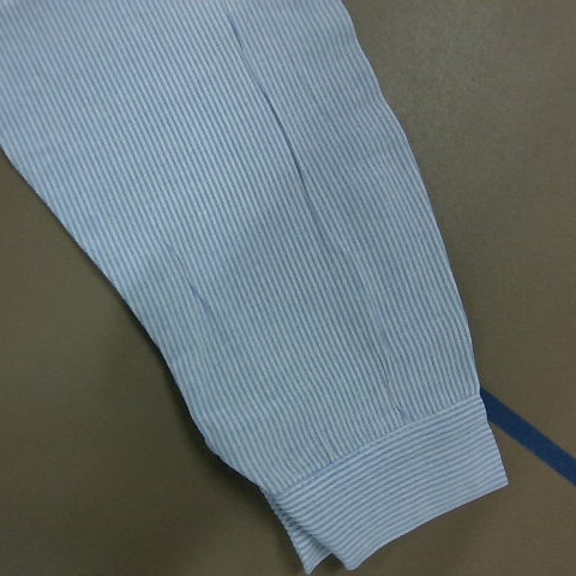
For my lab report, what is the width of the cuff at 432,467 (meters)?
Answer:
0.042 m wide.
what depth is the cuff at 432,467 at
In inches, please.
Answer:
9.5 in or so.
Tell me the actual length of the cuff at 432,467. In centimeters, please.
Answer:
About 9.3 cm, I think.
